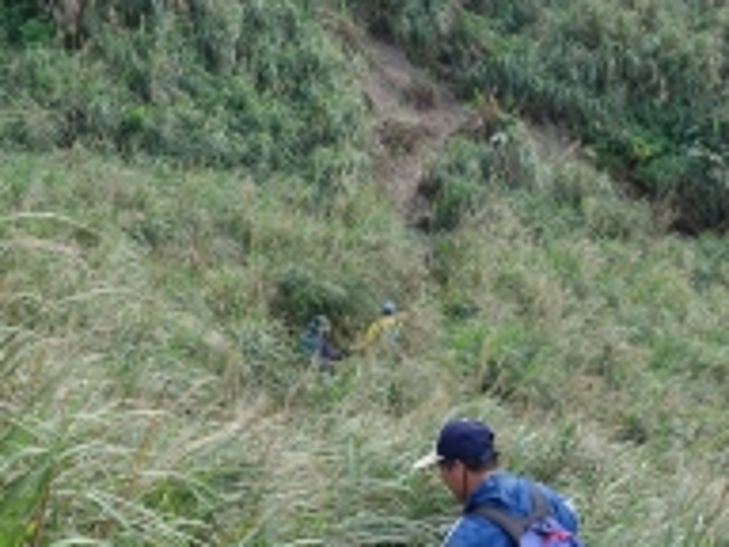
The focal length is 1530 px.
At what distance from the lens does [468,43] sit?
1654 centimetres

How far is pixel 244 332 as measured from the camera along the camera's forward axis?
879cm

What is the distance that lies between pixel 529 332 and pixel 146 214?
284 centimetres

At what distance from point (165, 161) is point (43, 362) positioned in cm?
875

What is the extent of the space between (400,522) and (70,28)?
10.1 m

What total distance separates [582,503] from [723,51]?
1301 cm

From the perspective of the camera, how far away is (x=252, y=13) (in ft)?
47.9

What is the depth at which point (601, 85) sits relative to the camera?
655 inches

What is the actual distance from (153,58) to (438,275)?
3.22m

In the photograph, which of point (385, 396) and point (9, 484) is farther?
point (385, 396)

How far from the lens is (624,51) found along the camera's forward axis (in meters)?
16.8

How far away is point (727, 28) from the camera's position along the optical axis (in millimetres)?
17527

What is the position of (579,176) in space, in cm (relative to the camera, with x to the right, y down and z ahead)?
(212, -96, 1506)

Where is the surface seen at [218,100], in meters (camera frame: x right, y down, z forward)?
(-1.27, -1.50, 13.41)

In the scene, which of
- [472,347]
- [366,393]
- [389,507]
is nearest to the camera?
[389,507]

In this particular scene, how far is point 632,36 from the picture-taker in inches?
669

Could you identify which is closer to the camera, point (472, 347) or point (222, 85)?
point (472, 347)

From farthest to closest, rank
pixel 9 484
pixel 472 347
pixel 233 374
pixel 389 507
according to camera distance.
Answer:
pixel 472 347, pixel 233 374, pixel 389 507, pixel 9 484

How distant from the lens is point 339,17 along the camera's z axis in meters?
15.6

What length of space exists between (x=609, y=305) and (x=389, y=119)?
138 inches

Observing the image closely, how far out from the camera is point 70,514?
9.65 feet

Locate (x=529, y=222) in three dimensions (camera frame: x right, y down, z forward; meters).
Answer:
(1.51, -0.47, 13.93)

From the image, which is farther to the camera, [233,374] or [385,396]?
[385,396]
